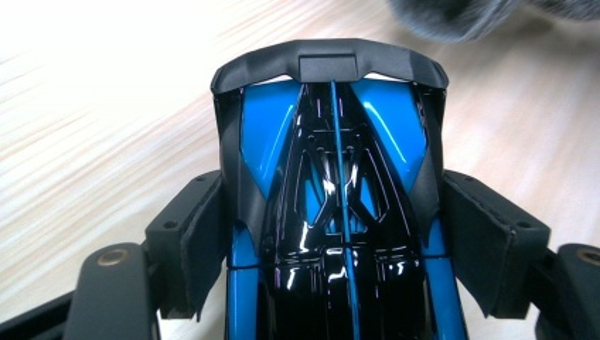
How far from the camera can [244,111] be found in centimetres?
8.2

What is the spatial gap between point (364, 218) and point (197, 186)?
0.146 feet

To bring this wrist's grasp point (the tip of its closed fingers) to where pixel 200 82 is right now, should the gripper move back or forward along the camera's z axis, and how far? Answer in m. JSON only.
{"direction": "forward", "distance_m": 0.045}

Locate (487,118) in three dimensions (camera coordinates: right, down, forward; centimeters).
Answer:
(10.5, -2.9, 17.1)

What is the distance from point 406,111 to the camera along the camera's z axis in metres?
0.083

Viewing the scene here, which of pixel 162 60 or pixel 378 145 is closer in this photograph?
pixel 378 145

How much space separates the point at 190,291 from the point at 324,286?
0.029 meters

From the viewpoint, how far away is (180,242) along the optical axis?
0.201 ft

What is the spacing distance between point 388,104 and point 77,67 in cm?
15.8

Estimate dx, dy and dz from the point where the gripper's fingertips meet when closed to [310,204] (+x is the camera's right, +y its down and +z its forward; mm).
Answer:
(-7, 1, -39)

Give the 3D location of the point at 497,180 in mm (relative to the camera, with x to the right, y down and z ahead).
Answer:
(98, 5, 152)

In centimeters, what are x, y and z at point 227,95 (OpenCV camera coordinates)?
(-2.0, -2.0, 8.3)

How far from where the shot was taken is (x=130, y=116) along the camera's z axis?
0.472 feet

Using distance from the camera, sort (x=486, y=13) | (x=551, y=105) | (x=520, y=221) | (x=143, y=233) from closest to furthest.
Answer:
(x=520, y=221)
(x=143, y=233)
(x=486, y=13)
(x=551, y=105)

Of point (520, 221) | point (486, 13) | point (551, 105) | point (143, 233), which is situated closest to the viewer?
point (520, 221)

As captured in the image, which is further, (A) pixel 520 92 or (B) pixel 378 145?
(A) pixel 520 92

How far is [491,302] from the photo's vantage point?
0.216 ft

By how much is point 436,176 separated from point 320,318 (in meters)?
0.046

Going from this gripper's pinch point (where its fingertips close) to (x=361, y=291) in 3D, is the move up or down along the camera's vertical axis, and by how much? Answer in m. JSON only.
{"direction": "down", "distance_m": 0.020}

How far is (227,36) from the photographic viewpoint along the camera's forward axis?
0.584 feet

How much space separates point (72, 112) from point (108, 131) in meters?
0.020

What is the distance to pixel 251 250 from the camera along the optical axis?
7.5 cm

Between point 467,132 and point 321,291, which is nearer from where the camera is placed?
point 321,291

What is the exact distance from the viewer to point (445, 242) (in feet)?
0.256

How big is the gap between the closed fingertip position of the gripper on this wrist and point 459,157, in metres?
0.084

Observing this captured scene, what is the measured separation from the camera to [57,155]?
131mm

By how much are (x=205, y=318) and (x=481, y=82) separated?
0.635 feet
